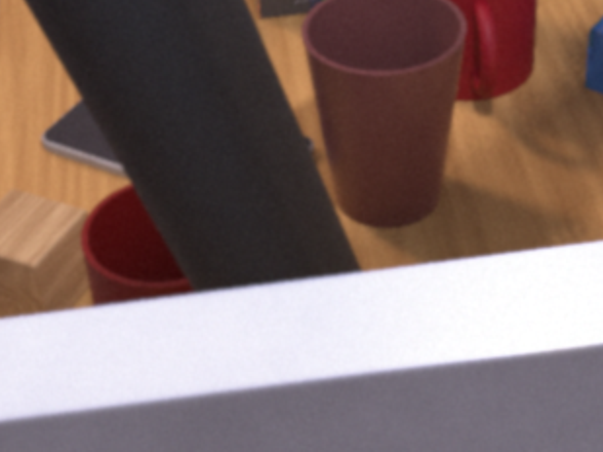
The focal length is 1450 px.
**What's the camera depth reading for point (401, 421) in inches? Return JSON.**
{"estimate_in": 8.3}

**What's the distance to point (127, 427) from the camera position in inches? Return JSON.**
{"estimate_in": 8.0}

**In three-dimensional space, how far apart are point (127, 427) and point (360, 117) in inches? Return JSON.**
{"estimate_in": 22.1}

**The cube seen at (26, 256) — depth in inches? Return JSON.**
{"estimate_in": 29.2}

